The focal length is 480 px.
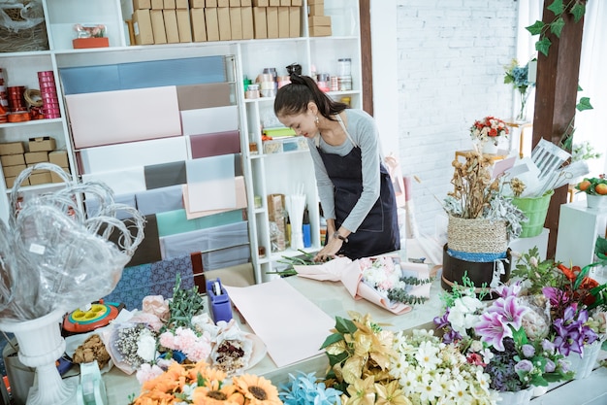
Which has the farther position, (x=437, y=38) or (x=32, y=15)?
(x=437, y=38)

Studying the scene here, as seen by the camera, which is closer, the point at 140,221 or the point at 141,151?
the point at 140,221

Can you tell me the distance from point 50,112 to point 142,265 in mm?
1156

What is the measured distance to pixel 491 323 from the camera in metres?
1.33

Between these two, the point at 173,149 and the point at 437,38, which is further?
the point at 437,38

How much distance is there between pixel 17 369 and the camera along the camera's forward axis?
133 centimetres

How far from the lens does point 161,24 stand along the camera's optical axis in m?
3.12

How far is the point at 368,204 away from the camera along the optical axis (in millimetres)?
2340

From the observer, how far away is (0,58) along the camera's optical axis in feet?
10.1

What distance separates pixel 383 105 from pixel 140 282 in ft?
7.83

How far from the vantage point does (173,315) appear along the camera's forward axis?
1.39 m

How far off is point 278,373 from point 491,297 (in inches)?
29.9

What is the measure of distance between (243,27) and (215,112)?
0.62 metres

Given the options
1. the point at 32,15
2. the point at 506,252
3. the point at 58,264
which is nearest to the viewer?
the point at 58,264

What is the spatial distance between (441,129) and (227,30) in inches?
94.2

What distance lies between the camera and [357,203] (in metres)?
2.39

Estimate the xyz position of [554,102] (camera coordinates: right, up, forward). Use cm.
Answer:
(128, 51, 246)

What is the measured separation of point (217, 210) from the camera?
12.0ft

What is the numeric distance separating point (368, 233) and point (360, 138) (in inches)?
21.7

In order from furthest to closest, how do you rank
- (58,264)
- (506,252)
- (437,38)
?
(437,38), (506,252), (58,264)

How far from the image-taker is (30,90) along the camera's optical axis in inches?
123

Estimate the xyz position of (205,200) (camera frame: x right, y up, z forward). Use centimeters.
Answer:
(-74, 1, 362)

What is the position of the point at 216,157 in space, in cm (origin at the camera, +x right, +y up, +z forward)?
(-65, 33, 359)
